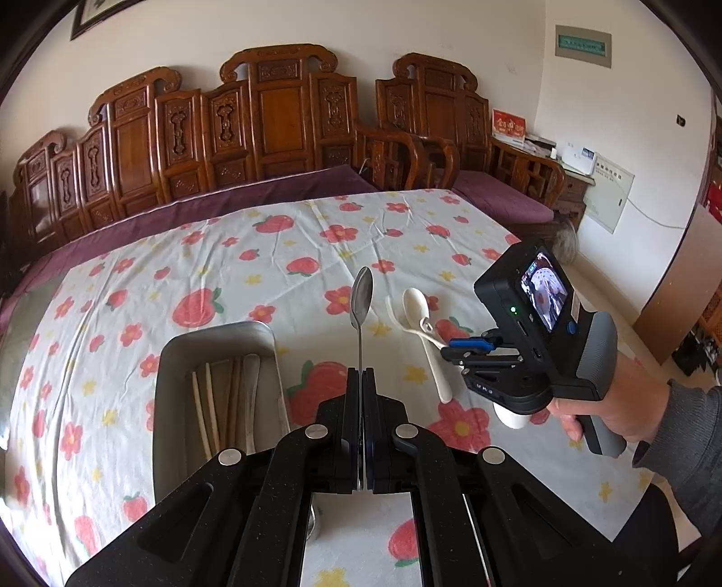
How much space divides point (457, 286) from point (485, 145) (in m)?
1.387

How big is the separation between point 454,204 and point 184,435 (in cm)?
70.9

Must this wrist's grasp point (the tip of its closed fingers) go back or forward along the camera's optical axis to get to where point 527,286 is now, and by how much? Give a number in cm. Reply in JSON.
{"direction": "forward", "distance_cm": 2.8}

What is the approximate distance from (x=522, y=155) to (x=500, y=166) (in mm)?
186

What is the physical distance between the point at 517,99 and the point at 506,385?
6.390 feet

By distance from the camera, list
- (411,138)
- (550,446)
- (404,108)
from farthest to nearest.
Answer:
(404,108) → (411,138) → (550,446)

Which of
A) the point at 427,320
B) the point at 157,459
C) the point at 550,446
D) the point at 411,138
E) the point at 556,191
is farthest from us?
the point at 556,191

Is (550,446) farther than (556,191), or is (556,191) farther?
(556,191)

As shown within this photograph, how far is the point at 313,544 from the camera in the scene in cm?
15.9

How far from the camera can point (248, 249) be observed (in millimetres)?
448

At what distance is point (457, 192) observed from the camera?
927mm

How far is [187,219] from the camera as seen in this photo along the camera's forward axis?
797 mm

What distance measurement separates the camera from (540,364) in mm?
155

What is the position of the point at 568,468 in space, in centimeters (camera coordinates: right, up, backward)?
(21.9, -17.0, -19.3)

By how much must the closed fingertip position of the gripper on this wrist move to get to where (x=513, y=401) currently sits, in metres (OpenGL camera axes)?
(0.109, -0.032, -0.038)

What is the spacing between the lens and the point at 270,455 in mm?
72

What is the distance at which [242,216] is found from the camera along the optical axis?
0.544 m

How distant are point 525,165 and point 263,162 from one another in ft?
4.140

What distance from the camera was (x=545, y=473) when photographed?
0.640 feet

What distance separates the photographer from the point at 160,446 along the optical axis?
164 millimetres

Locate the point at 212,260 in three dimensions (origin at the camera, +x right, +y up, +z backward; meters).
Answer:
(-0.254, 0.080, -0.424)

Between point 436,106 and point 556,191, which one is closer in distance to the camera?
point 556,191

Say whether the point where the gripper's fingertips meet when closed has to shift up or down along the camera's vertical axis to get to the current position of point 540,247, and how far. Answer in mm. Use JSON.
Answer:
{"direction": "up", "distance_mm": 82}

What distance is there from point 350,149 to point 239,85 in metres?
0.607

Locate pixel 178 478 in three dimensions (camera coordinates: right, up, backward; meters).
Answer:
(-0.159, -0.149, -0.168)

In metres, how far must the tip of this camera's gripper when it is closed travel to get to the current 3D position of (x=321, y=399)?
0.147

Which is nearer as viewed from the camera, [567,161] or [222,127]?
[222,127]
